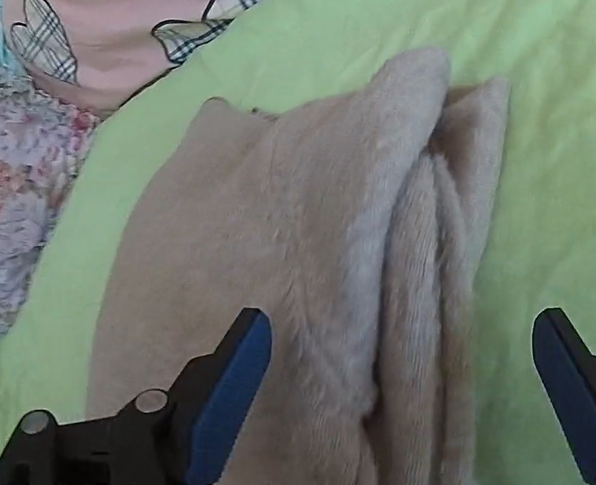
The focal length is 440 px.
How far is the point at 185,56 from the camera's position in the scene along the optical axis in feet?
1.711

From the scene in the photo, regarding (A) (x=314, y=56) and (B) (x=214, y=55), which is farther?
(B) (x=214, y=55)

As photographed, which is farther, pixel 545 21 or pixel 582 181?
pixel 545 21

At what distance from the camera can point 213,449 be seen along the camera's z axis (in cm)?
8.0

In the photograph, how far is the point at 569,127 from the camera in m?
0.153

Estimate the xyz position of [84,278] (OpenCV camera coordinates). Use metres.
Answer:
(-0.249, 0.045, 0.468)

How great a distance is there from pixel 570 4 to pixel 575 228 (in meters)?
0.135

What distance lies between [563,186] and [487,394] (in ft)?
0.275

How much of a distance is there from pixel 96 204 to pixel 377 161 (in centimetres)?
49.7

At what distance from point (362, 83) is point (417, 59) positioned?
4.66 inches

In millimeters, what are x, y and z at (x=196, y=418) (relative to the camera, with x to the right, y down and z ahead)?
(-20, 33, 78)

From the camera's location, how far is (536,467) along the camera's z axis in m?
0.105

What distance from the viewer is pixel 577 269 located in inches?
5.03

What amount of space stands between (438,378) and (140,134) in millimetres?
497

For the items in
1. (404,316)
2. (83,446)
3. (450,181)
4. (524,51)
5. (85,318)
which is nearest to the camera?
(83,446)

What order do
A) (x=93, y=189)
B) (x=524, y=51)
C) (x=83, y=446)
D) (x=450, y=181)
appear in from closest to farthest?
(x=83, y=446), (x=450, y=181), (x=524, y=51), (x=93, y=189)

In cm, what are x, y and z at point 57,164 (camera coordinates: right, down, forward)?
(-43.1, -12.3, 68.9)

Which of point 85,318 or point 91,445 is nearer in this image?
point 91,445

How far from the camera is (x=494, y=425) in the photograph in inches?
4.89

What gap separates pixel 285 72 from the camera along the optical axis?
341 millimetres

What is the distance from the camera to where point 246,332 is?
10.7cm

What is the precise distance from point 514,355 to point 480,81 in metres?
0.145

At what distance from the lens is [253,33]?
0.395 m
